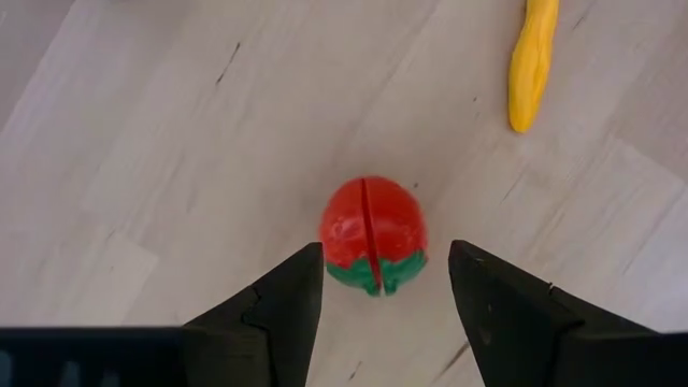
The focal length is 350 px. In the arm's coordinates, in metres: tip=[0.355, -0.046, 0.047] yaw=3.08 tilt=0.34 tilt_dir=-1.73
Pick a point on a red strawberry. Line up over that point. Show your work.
Red strawberry: pixel (374, 234)
Going straight down, the gripper lands at: (376, 252)
Offset right in the image: about 0.000 m
Offset up in the image: about 0.006 m
Image right, in the arm's axes = (cos(yaw), sin(yaw)) = (cos(3.08), sin(3.08)) = (-0.998, 0.062)
Image up, in the arm's axes = (-sin(yaw), cos(yaw)) = (-0.062, -0.998)
Move = offset right * image right + offset up * image up = 0.000 * (-0.998, 0.062) + 0.006 * (-0.062, -0.998) = (0.000, -0.006) m
New position = tip + move = (0.355, -0.046) + (0.000, -0.006) = (0.355, -0.052) m
Distance to move = sqrt(0.000^2 + (-0.006)^2) = 0.006 m
Lined up already (within 0.02 m)? 0.006 < 0.02, so yes
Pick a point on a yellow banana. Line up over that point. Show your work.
Yellow banana: pixel (532, 62)
Going straight down, the gripper lands at: (376, 252)
Offset right in the image: about 0.068 m
Offset up in the image: about 0.075 m
Image right, in the arm's axes = (cos(yaw), sin(yaw)) = (cos(3.08), sin(3.08)) = (-0.998, 0.062)
Image up, in the arm's axes = (-sin(yaw), cos(yaw)) = (-0.062, -0.998)
Move = offset right * image right + offset up * image up = 0.068 * (-0.998, 0.062) + 0.075 * (-0.062, -0.998) = (-0.073, -0.071) m
New position = tip + move = (0.355, -0.046) + (-0.073, -0.071) = (0.282, -0.117) m
Distance to move = sqrt((-0.073)^2 + (-0.071)^2) = 0.102 m
Lined up already (within 0.02 m)? 0.102 >= 0.02, so no
